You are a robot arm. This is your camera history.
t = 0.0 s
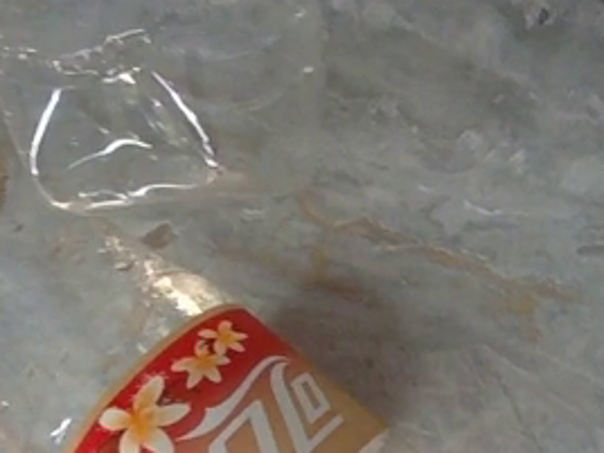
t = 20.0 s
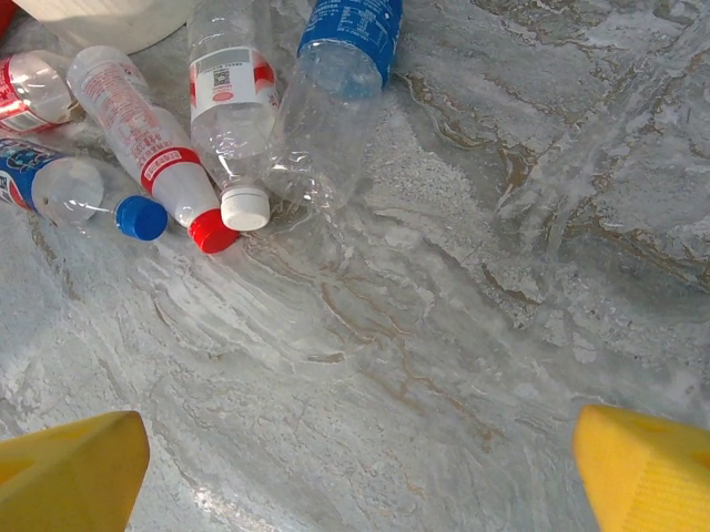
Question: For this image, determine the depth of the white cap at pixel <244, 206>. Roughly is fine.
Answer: 28 centimetres

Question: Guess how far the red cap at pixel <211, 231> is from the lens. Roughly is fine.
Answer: 30 centimetres

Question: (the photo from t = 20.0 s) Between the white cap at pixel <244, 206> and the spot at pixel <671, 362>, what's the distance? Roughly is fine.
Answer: 26 centimetres

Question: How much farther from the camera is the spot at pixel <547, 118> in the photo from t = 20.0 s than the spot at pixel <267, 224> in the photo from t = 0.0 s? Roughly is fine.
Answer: 6 centimetres

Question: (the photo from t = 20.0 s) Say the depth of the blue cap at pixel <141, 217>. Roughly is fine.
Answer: 30 centimetres

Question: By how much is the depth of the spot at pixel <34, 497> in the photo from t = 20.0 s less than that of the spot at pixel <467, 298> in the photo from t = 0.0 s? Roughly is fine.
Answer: 14 centimetres

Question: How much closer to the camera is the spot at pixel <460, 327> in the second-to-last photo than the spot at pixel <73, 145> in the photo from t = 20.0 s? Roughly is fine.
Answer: 21 centimetres

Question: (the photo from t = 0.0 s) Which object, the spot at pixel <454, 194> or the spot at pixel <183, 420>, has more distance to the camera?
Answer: the spot at pixel <454, 194>

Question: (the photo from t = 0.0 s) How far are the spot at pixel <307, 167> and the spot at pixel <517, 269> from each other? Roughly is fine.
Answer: 6 centimetres

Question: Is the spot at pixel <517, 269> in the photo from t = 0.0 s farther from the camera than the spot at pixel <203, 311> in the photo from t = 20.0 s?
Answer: nope

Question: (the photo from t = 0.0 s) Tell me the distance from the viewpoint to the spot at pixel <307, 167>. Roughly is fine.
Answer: 22 centimetres

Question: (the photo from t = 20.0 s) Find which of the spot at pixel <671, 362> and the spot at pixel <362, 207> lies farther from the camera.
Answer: the spot at pixel <362, 207>

